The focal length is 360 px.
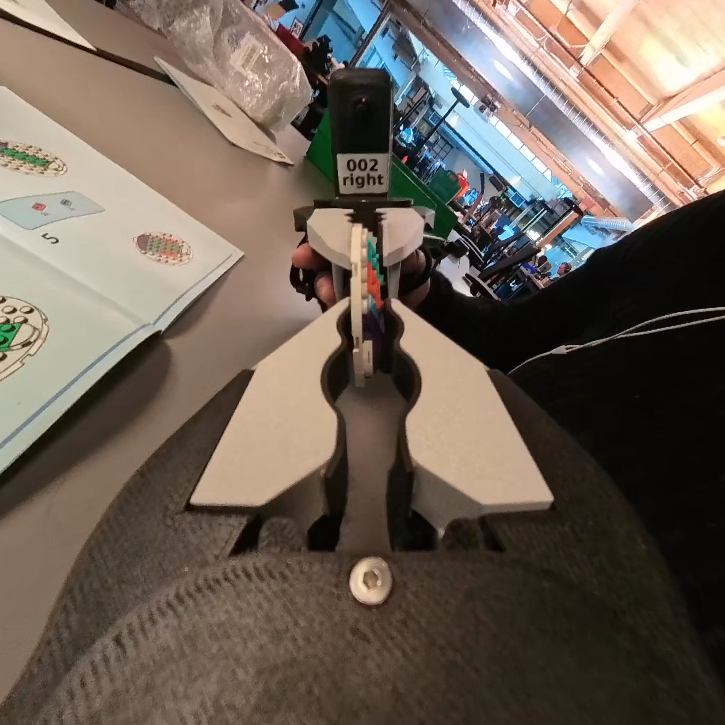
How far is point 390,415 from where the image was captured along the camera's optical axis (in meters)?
0.270

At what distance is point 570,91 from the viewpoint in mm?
4146

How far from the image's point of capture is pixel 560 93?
4.235 meters

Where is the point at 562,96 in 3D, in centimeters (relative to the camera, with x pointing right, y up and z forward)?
(258.6, 346.3, 425.8)

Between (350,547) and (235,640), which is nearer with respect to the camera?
(235,640)

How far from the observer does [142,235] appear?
0.215 m

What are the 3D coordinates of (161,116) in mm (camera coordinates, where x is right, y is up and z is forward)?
(-204, 253, 351)

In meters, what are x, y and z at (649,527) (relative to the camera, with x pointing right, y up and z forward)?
(0.124, -0.070, 0.155)

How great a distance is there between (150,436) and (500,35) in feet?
20.264

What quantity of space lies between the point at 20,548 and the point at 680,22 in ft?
17.912

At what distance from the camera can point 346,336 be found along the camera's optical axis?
12.1 cm

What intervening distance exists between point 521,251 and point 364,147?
2146 mm

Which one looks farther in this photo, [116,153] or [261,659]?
[116,153]

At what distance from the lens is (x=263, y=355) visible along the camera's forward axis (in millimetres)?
221

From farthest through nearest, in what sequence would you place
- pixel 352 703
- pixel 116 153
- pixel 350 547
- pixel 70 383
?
pixel 116 153 → pixel 350 547 → pixel 70 383 → pixel 352 703

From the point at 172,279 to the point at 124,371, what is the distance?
0.231 ft

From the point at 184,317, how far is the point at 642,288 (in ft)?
1.030

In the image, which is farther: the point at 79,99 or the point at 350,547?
the point at 79,99

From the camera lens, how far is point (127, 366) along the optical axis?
160mm

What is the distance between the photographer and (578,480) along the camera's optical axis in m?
0.069

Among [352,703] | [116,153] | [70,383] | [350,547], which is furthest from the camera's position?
[116,153]

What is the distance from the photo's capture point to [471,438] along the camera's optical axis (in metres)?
0.077

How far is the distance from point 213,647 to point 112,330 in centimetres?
13.6
